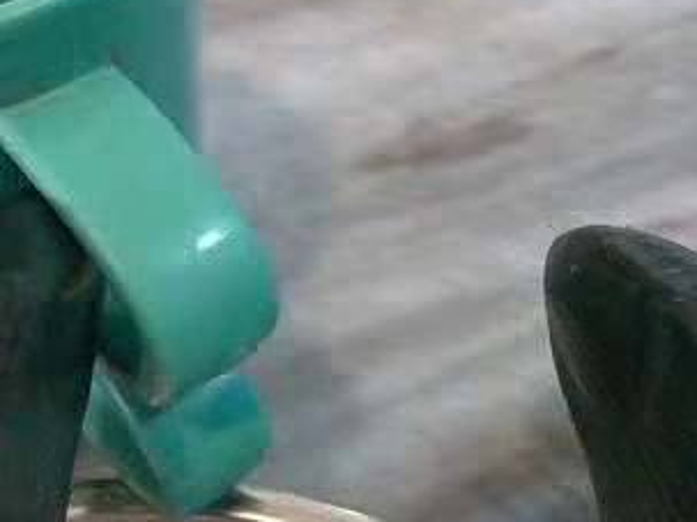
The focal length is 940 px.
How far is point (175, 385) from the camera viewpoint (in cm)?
9.2

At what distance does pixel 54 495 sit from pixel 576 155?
167 mm

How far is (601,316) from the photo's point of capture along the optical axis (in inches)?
3.62

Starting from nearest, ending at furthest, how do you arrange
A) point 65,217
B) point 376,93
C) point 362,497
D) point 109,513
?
1. point 65,217
2. point 109,513
3. point 362,497
4. point 376,93

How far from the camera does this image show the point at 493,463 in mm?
168

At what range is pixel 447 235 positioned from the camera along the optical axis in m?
0.20

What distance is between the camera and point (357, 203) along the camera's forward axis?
204 millimetres

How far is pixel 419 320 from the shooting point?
0.608ft

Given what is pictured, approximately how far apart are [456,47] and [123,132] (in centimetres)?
16.5

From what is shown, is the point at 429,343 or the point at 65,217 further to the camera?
the point at 429,343

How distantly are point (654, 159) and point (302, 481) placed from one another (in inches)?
4.66

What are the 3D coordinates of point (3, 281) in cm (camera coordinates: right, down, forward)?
(-2.9, 0.2, 7.7)

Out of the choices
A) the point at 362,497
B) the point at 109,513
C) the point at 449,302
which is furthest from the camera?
the point at 449,302

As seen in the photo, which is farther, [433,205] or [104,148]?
[433,205]

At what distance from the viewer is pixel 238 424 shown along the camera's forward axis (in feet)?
0.37

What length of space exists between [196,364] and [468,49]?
17.2 centimetres

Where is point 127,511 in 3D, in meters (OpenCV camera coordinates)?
(-0.028, 0.032, 0.119)

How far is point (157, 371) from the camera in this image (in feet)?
0.30

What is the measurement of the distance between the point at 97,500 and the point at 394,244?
0.309ft

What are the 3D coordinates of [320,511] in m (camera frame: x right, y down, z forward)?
(-0.004, 0.033, 0.126)

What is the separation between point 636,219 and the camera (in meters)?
0.21

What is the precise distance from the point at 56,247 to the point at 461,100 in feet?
0.52

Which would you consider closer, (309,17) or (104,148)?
(104,148)
